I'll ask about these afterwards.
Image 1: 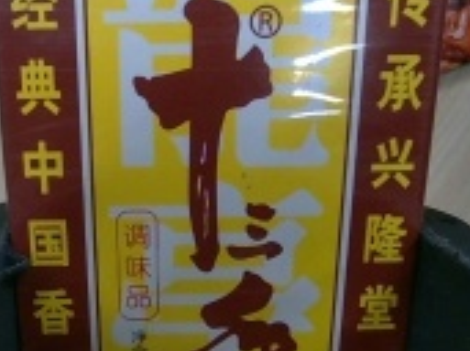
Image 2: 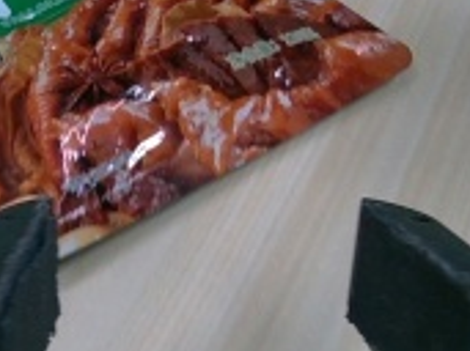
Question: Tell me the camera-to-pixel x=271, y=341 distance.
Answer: 17.1 centimetres

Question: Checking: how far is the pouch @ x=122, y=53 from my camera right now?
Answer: 22.1 centimetres

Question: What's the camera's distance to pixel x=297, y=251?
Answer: 18.9 centimetres

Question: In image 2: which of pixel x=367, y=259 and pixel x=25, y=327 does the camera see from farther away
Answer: pixel x=367, y=259

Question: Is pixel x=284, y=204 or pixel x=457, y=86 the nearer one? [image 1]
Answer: pixel x=284, y=204

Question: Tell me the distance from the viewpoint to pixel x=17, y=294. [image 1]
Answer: 8.2 centimetres

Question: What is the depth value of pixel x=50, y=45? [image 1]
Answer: 7.5 centimetres

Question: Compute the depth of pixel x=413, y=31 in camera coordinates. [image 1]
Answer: 8.0 centimetres

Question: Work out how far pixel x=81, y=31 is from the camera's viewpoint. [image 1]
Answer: 7.5 centimetres

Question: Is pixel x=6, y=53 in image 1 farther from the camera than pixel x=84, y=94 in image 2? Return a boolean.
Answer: false

